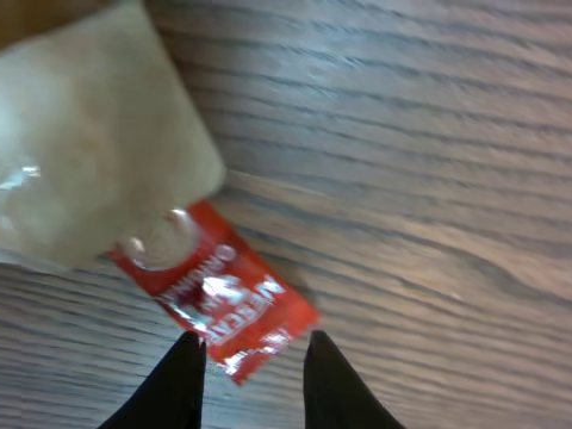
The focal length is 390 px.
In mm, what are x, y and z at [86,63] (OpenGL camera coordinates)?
(-38, 29, -71)

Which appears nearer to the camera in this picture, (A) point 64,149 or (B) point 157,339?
(A) point 64,149

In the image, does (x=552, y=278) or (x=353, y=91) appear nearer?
(x=353, y=91)

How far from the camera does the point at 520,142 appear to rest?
117 millimetres

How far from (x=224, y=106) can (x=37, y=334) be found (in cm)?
8.4

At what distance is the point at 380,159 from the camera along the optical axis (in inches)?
4.33

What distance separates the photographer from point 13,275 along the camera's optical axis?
100 millimetres

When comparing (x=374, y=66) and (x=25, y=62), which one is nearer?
(x=25, y=62)

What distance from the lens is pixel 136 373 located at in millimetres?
116

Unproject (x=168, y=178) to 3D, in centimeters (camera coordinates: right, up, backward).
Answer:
(-2.7, 0.8, -8.7)

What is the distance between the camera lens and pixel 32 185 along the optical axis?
7.7 cm

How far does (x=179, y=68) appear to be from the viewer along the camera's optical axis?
0.09 m

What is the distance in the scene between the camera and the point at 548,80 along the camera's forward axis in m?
0.11

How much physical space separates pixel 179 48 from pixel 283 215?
5.1cm

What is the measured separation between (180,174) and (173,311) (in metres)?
0.04

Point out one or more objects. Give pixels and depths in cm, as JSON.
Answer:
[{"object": "small red sachet", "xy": [221, 292], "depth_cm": 10.6}]

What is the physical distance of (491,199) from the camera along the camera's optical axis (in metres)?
0.12

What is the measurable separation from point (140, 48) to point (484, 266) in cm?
11.7
